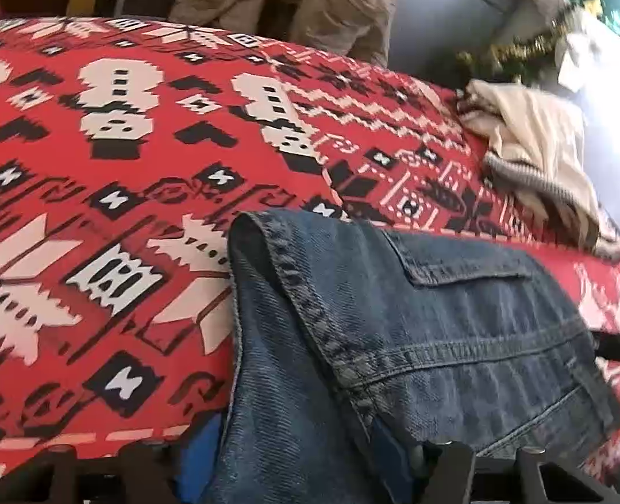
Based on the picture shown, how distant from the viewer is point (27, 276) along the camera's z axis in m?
0.168

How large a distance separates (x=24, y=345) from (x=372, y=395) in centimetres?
15.0

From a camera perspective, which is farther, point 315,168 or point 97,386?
point 315,168

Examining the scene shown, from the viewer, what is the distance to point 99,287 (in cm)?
18.1

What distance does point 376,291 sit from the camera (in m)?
0.203

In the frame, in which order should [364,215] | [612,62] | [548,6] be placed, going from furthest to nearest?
[548,6] > [612,62] > [364,215]

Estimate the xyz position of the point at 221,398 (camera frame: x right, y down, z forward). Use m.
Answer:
(-0.038, 0.061, 0.170)

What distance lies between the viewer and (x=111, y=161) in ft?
0.773

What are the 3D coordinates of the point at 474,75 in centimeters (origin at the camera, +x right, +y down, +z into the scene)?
(62.0, -69.7, 146.1)

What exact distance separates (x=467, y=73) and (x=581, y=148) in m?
1.096

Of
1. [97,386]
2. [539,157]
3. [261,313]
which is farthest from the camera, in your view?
[539,157]

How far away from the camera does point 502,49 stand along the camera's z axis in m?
1.387

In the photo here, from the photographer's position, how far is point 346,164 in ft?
1.083

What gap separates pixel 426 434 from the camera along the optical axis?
0.161 m

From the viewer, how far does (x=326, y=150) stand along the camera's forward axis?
0.331 metres

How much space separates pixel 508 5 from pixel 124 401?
1920 mm

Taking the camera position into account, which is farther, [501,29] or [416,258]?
[501,29]

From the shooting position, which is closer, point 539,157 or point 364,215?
point 364,215

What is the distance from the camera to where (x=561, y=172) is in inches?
19.15

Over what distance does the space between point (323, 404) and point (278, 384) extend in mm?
21

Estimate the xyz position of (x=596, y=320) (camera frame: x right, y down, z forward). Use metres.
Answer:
(0.284, 0.055, 0.352)

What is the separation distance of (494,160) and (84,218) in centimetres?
39.3

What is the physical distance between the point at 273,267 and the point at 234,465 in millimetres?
91
